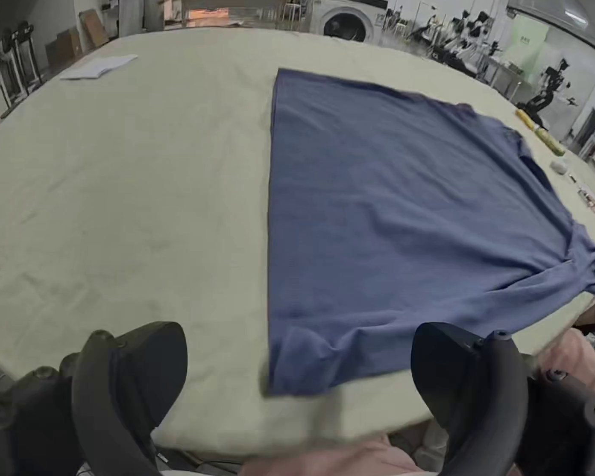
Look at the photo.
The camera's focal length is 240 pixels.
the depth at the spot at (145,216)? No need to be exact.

~7 inches

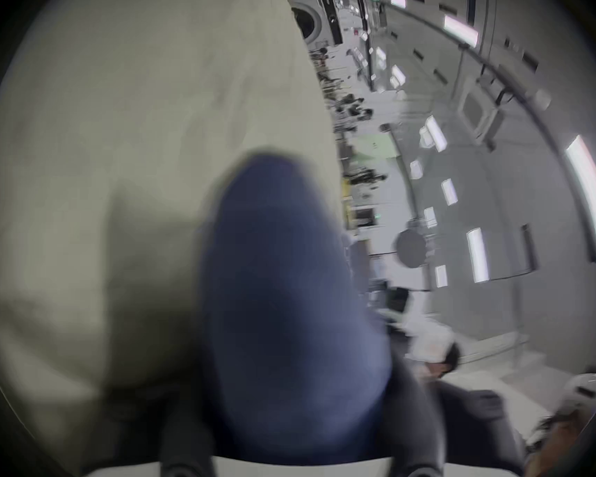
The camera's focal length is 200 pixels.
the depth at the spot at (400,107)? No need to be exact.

~217 inches

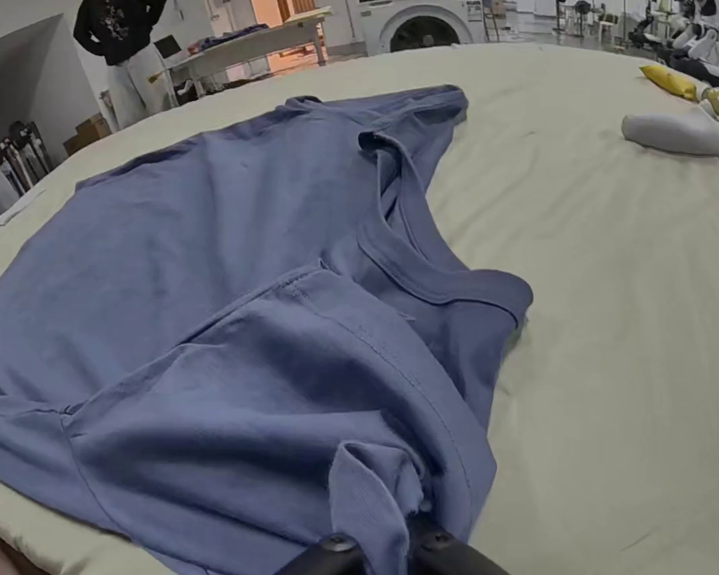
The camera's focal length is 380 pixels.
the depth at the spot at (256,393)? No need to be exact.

~5 inches

